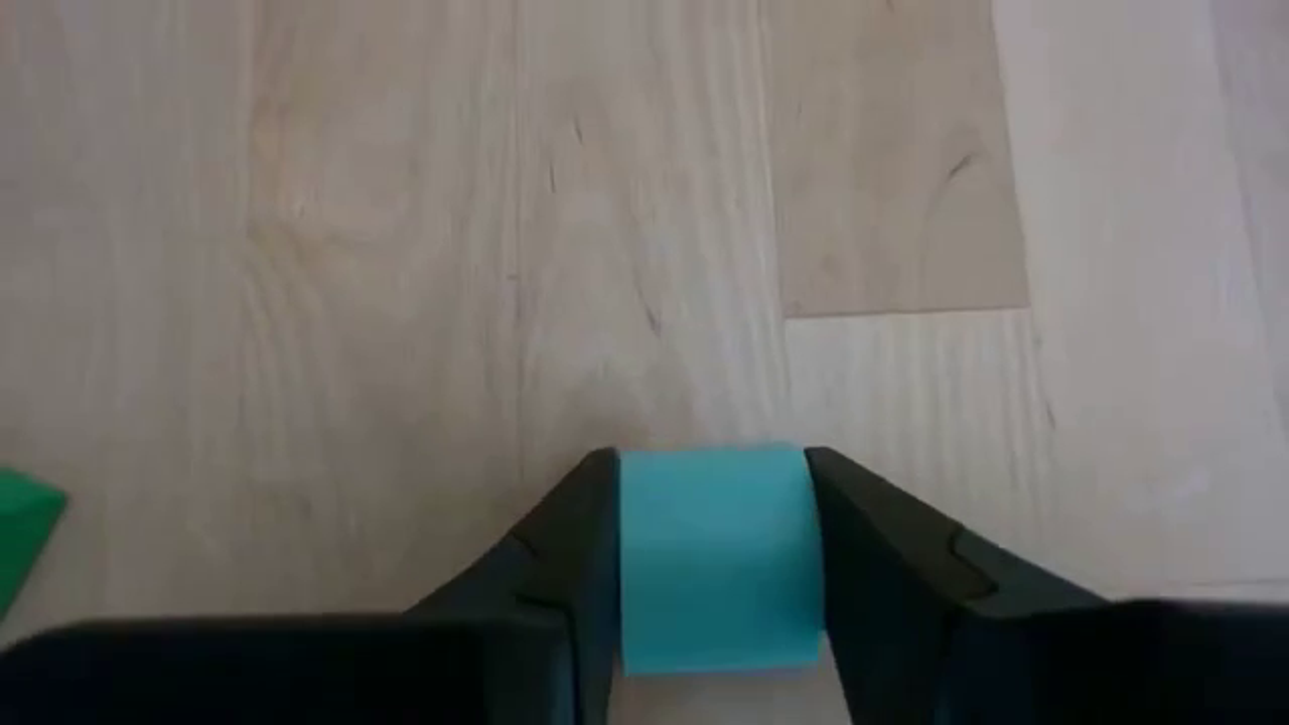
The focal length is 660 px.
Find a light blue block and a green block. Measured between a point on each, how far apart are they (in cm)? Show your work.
Light blue block: pixel (722, 556), depth ≈ 8.9 cm
Green block: pixel (33, 504), depth ≈ 9.2 cm
Difference in the image plane ≈ 9.8 cm
Depth difference = 9.2 − 8.9 = 0.3 cm
Total distance = √(difference in the image plane² + depth difference²) = √(9.8² + 0.3²) = 9.8 cm
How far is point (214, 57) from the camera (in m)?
0.104
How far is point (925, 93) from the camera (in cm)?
11.5
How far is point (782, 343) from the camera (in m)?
0.108
